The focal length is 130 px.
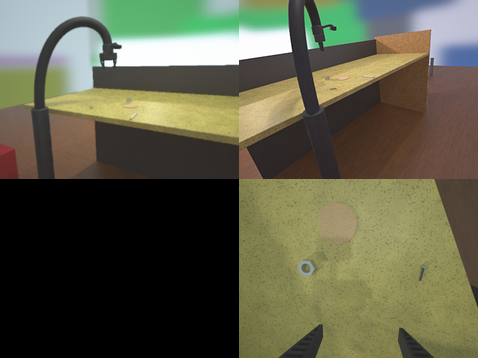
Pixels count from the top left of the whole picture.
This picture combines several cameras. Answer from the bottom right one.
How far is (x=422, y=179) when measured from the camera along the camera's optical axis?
295 mm

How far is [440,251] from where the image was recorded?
1.074 ft

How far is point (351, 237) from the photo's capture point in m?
0.33

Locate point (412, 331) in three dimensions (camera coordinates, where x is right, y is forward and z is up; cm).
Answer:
(15.5, 38.3, -18.0)

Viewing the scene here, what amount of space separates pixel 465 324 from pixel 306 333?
456 mm

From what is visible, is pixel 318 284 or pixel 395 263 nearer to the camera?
pixel 395 263

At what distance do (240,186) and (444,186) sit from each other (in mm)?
1314

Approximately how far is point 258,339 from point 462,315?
61.0 cm

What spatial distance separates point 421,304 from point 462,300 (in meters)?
0.10

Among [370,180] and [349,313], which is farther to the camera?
[349,313]

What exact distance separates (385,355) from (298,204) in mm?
485

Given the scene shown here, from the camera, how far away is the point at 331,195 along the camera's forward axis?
317mm

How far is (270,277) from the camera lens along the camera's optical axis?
1.239 ft

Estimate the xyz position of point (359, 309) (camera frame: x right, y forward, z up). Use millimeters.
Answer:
(2, 379, -115)

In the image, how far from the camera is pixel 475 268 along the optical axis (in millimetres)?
1195

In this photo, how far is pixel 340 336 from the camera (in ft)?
1.33

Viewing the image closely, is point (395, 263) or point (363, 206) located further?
point (395, 263)

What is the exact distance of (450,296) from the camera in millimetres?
351

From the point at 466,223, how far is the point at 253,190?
4.666 ft

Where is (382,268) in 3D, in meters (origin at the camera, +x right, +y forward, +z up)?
(0.064, 0.348, 0.000)

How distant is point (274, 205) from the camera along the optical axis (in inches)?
13.08
